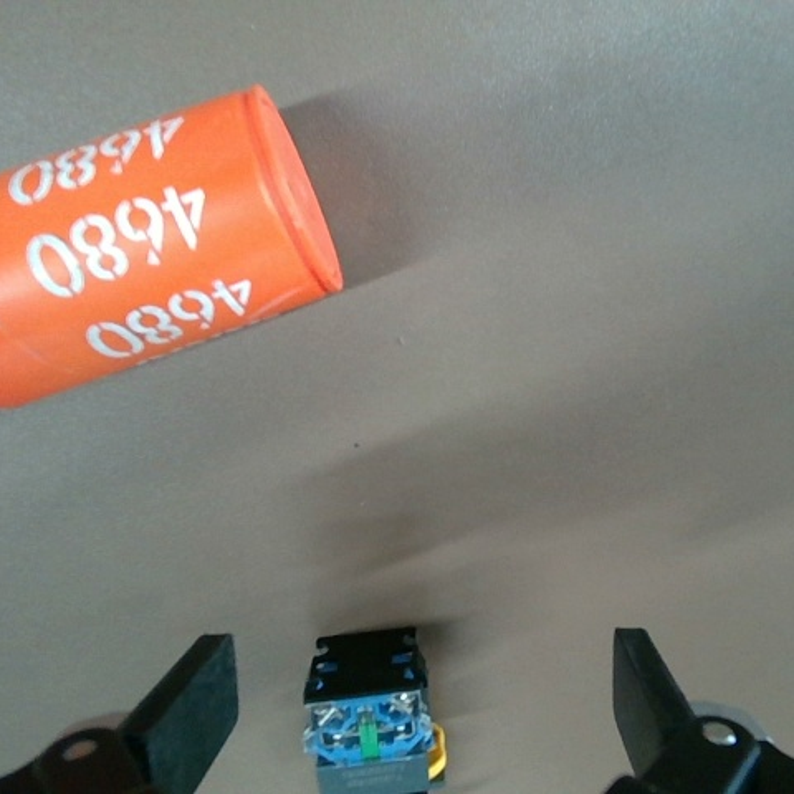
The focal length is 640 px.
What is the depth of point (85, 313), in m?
0.121
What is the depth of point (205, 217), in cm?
12.0
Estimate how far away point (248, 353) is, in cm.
17.3
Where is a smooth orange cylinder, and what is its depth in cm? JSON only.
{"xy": [171, 232], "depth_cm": 11.9}
